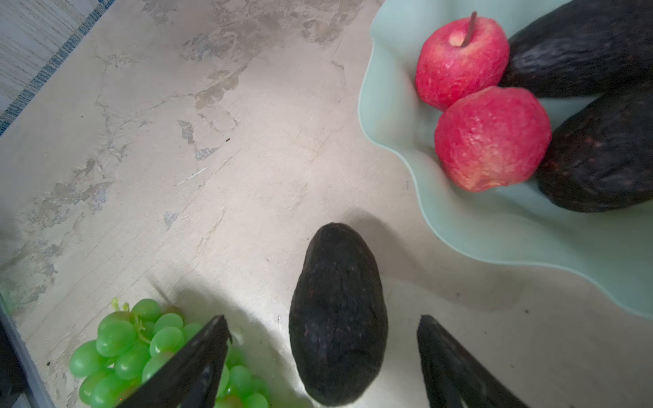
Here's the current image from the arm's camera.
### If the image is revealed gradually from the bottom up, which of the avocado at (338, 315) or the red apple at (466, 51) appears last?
the red apple

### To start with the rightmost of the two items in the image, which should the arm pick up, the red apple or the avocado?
the red apple

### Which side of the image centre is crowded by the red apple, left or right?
right

